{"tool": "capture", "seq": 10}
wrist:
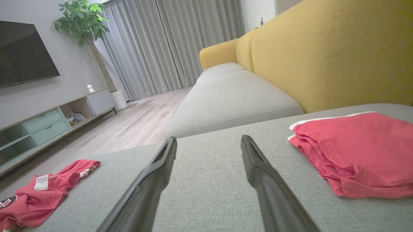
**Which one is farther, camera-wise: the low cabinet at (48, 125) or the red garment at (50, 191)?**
The low cabinet

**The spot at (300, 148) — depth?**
Around 0.26 metres

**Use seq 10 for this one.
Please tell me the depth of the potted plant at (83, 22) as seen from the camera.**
Around 2.55 metres

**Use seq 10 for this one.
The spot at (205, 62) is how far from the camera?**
Around 2.69 metres

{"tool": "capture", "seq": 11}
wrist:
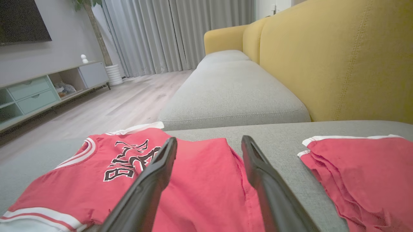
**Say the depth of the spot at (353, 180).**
Around 0.17 metres

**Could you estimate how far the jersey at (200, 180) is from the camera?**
Around 0.22 metres

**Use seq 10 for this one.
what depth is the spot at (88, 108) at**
Around 2.39 metres

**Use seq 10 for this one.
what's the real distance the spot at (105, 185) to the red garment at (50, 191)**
Around 0.13 metres

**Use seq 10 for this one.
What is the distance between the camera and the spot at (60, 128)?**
Around 1.89 metres

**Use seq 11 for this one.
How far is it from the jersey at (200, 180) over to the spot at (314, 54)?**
Around 0.57 metres

